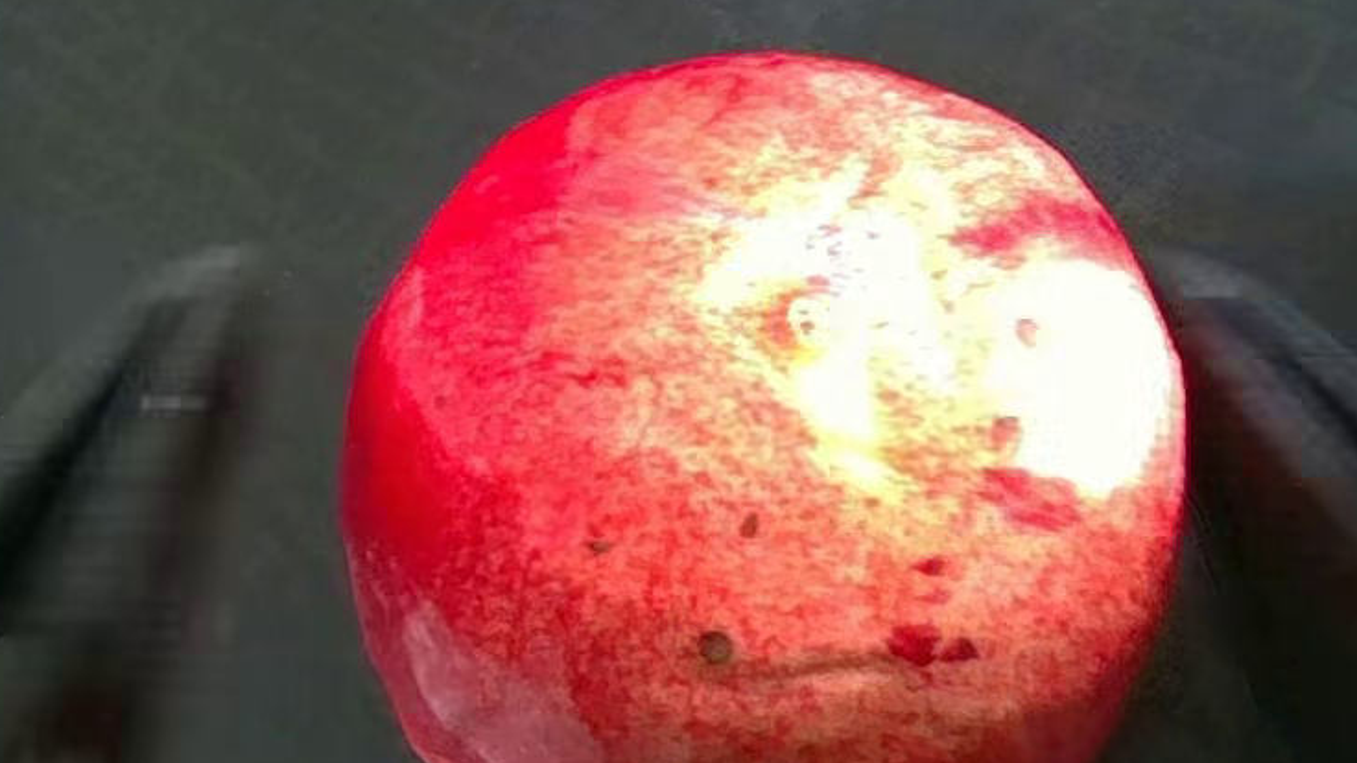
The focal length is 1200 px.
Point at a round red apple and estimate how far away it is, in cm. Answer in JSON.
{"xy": [762, 502], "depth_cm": 8.2}
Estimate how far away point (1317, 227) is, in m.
0.147
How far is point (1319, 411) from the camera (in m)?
0.097
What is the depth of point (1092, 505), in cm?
8.6
